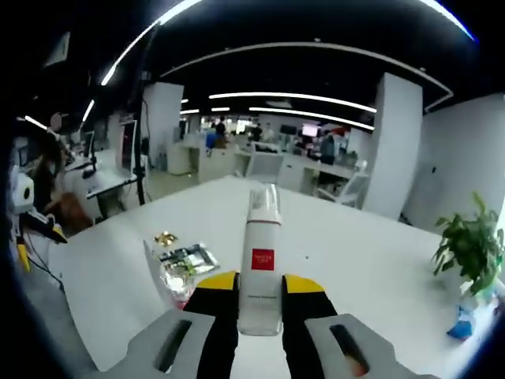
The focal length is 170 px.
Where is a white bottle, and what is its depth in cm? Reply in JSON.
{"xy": [260, 315], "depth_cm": 8.4}
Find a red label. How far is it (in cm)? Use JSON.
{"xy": [262, 256], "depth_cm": 10.6}
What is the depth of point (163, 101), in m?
3.439
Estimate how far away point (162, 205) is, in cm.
65.5
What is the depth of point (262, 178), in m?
1.967
